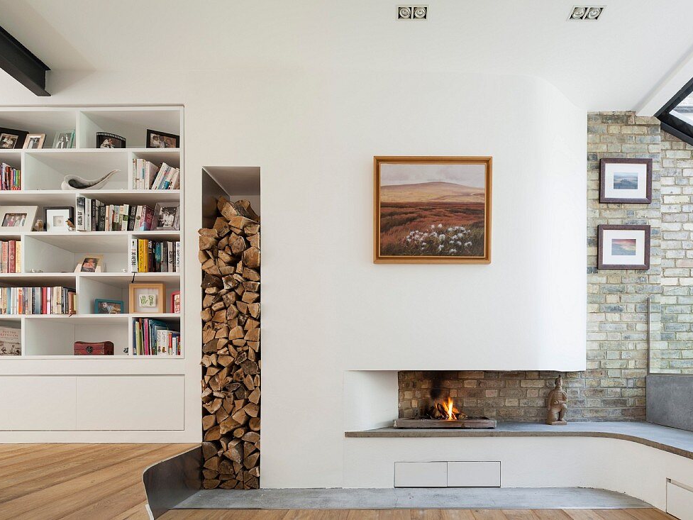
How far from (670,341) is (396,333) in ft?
6.73

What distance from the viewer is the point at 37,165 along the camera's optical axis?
4654 mm

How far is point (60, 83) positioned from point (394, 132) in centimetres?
244

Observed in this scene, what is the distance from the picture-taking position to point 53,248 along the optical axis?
15.6 ft

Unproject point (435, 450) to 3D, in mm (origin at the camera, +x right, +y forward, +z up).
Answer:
(626, 4428, -1347)

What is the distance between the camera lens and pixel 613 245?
4.98 m

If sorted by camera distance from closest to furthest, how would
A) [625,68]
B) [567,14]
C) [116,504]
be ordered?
[116,504] < [567,14] < [625,68]

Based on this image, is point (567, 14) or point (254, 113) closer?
point (567, 14)

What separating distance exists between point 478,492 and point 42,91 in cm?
412

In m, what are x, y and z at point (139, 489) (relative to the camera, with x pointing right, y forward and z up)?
(-1.02, 3.08, -1.13)

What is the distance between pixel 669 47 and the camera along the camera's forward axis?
13.4 feet

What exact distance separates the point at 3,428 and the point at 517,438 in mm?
3604

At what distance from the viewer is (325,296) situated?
445 centimetres

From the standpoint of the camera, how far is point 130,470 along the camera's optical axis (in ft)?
11.3

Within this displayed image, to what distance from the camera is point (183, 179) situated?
4.49 metres

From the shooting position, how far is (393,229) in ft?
14.7

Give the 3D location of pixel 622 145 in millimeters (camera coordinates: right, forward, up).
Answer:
(2228, 5080, 928)

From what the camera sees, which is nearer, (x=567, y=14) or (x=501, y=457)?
(x=567, y=14)

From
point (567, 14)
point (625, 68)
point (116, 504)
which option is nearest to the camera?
point (116, 504)

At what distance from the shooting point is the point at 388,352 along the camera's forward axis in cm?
445

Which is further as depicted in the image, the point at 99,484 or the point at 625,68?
the point at 625,68

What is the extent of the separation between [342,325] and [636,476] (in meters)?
2.20

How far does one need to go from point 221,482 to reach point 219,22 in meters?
3.02
